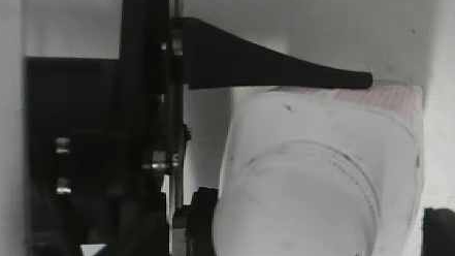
[request] Which side of the cap near (298, 227), right or left as the camera sees it, would you poke so that it slides closer to the bottle near (391, 133)?
a: left b: right
[reply] a
[request] Suppose the picture is spun 180°: on which side of the bottle near (391, 133) does the cap near (298, 227) land, right or left?
a: left b: right
[reply] b
